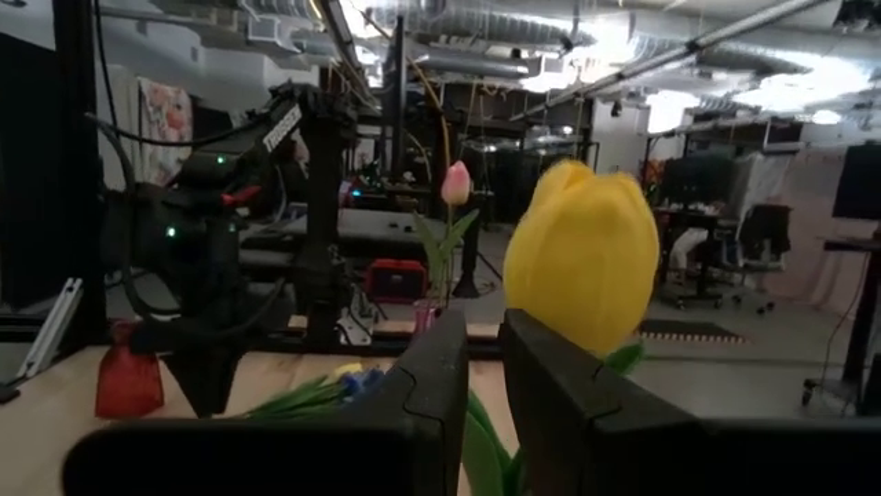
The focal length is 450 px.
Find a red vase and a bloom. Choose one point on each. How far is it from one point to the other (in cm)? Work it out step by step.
Red vase: at (130, 397), depth ~ 51.4 cm
Bloom: at (457, 181), depth ~ 50.4 cm
Gap in the image plane ~ 45.3 cm
Depth gap = 51.4 - 50.4 = 1.0 cm
Distance = sqrt(gap in the image plane**2 + depth gap**2) = sqrt(45.3**2 + 1.0**2) = 45.3 cm
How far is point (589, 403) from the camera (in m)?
0.062
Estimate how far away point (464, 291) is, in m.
3.779
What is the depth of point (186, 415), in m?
0.539
